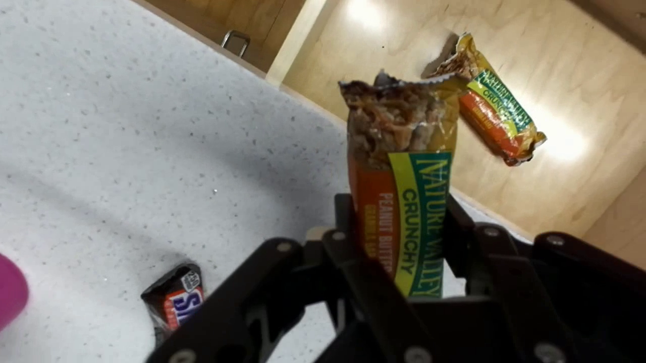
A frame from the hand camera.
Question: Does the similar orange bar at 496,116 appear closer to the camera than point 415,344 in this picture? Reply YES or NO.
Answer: NO

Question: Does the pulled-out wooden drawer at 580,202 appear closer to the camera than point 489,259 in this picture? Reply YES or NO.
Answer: NO

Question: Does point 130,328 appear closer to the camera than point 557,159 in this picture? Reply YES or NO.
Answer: YES

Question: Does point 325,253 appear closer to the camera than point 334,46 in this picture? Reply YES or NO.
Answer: YES

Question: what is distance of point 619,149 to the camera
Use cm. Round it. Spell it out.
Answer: thirty-six centimetres

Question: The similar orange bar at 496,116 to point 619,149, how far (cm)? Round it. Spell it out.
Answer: fourteen centimetres

